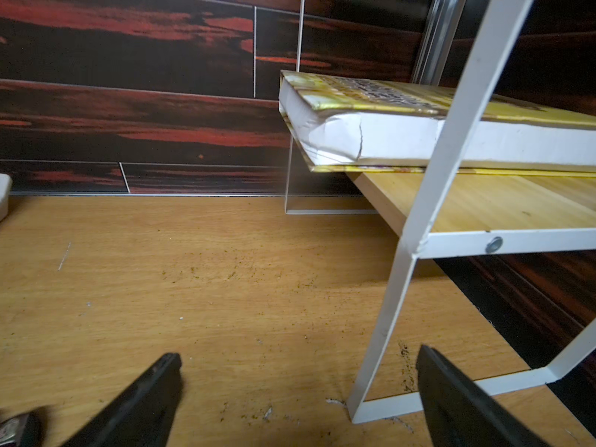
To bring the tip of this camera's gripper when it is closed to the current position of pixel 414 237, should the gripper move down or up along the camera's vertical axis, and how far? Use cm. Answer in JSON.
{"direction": "up", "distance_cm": 4.4}

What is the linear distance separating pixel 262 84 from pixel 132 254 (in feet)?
1.018

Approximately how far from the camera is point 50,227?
0.334 metres

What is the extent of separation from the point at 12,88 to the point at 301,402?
1.816 ft

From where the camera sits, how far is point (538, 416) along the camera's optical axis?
20.6 centimetres

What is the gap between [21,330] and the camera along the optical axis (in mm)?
218

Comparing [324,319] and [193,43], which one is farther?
[193,43]

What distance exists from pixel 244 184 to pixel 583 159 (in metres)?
0.448

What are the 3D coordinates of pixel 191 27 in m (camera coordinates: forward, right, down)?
(0.358, -0.155, -0.265)

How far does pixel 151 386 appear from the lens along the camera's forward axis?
0.076 m

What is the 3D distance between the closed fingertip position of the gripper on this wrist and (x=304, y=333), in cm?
16.0

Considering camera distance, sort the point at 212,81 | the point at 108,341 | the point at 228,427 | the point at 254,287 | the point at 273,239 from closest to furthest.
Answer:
1. the point at 228,427
2. the point at 108,341
3. the point at 254,287
4. the point at 273,239
5. the point at 212,81

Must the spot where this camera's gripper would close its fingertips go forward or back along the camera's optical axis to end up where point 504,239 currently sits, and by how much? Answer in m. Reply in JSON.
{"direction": "forward", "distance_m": 0.024}

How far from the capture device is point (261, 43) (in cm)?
38.3

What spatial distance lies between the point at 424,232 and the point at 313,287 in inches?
7.91

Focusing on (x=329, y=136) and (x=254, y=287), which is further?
(x=254, y=287)

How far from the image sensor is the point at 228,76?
0.399 m

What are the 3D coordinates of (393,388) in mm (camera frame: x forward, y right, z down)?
(211, 80, 128)

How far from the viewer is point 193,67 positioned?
385mm

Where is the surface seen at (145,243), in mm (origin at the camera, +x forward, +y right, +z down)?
(332, -205, 25)

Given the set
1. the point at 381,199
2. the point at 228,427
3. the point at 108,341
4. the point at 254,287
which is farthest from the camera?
the point at 254,287

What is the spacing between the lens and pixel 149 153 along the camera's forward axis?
442 millimetres

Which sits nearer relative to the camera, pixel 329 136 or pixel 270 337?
pixel 329 136

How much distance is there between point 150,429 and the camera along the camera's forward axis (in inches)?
2.74

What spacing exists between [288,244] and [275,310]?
0.112 m

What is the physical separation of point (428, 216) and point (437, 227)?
0.038 feet

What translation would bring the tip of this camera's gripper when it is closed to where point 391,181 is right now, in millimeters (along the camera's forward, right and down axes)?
(54, 56, -73)
